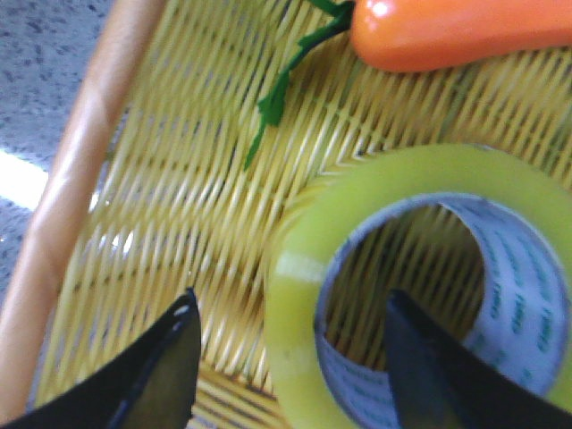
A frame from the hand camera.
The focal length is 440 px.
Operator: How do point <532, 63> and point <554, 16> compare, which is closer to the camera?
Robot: Point <554, 16>.
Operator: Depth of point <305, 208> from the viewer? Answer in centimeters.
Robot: 13.1 cm.
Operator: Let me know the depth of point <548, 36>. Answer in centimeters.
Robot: 15.3 cm.
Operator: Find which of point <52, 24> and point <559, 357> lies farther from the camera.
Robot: Point <52, 24>.
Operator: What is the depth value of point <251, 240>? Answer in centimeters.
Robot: 17.6 cm.
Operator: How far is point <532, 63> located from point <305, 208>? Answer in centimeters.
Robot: 12.1 cm.
